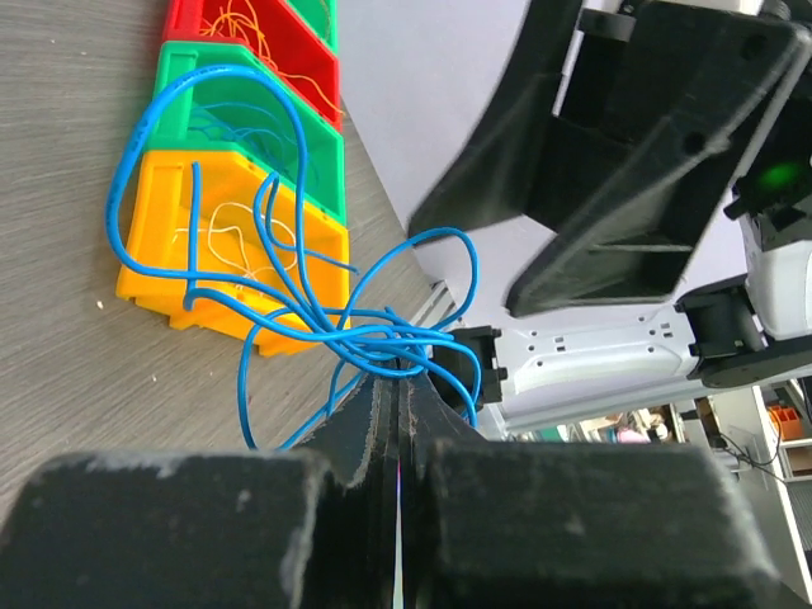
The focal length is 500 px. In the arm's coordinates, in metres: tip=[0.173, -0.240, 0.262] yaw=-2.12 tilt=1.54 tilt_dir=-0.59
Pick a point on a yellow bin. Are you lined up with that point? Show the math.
Yellow bin: at (230, 248)
Spot straight below the gripper: (4, 501)
Error right in the image: about 0.077 m
Error up in the image: about 0.237 m
Image right, in the arm's axes = (cos(yaw), sin(yaw)) = (cos(-2.12), sin(-2.12)) = (-0.522, -0.853)
Image up, in the arm's axes = (-sin(yaw), cos(yaw)) = (0.853, -0.522)
Move = error right * image right + error up * image up = 0.077 * (-0.522, -0.853) + 0.237 * (0.853, -0.522) = (0.162, -0.189) m
Goal = tip + move = (0.173, -0.240) + (0.162, -0.189) = (0.335, -0.429) m
Distance to move = sqrt(0.162^2 + (-0.189)^2) = 0.249 m
Lined up (within 0.02 m)? 0.249 >= 0.02, so no
